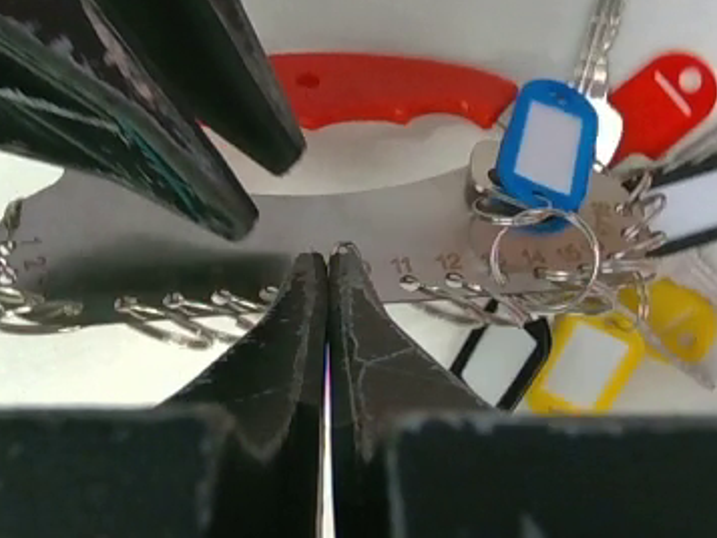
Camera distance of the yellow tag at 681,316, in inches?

Close to 8.7 in.

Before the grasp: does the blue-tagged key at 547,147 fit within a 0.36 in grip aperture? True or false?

False

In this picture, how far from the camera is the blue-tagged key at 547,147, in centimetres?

Estimated at 18.4 cm.

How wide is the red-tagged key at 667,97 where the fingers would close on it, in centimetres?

It's about 2.9 cm across.

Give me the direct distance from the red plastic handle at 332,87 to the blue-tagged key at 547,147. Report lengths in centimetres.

Approximately 6.5 cm.

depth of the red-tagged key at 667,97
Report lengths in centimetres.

I'd say 21.7 cm.

